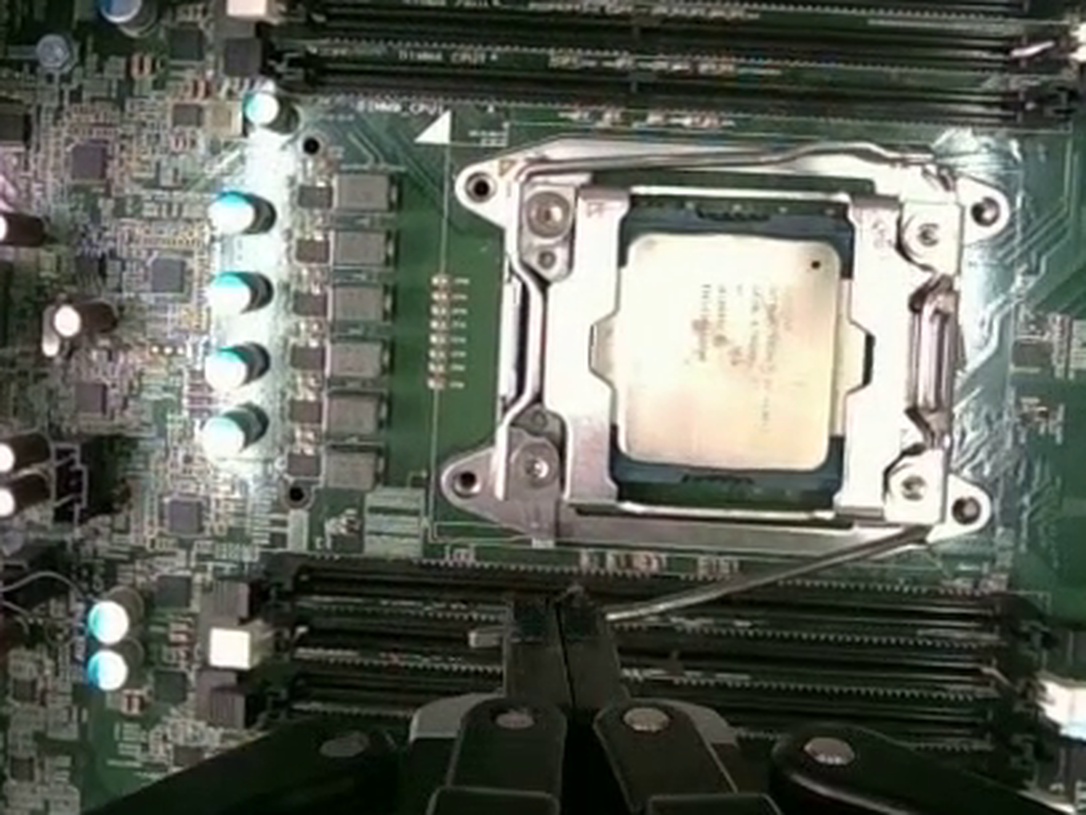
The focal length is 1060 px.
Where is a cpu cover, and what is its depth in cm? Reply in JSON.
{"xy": [546, 382], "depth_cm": 19.4}
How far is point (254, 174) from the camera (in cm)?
20.0
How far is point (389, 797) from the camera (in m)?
0.104
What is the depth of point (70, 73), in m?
0.200
